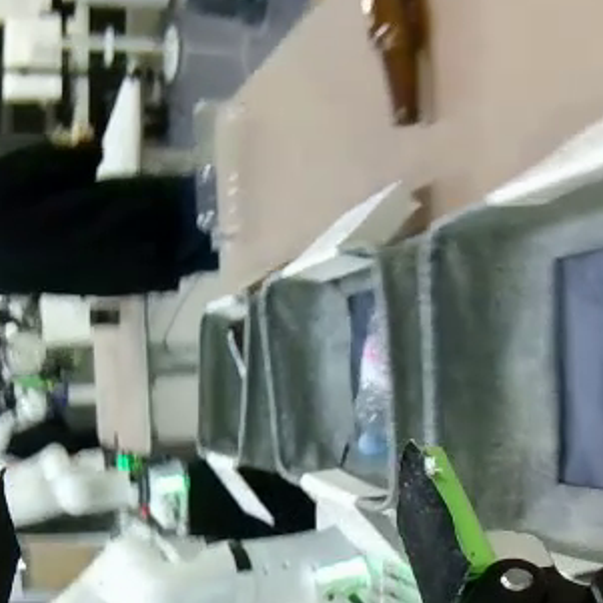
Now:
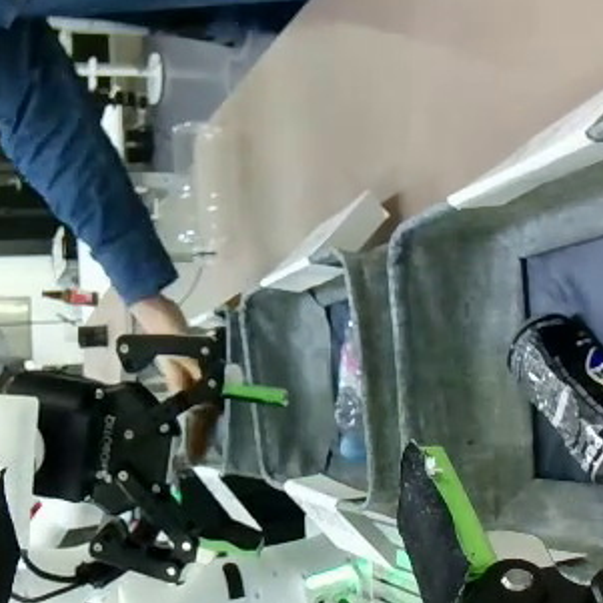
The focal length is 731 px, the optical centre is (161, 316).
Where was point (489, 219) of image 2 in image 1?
[527, 218]
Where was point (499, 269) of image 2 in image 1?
[534, 269]
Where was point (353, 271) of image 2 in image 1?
[384, 265]
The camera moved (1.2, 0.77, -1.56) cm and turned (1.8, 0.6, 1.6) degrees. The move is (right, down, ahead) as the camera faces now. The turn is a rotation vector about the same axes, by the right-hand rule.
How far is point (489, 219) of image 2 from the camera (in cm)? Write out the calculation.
Match in image 1: (527, 218)
Lens distortion: too large to triangulate
Estimated depth ≈ 45.5 cm
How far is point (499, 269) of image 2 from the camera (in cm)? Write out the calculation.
Match in image 1: (534, 269)
Lens distortion: too large to triangulate
Estimated depth ≈ 47.7 cm
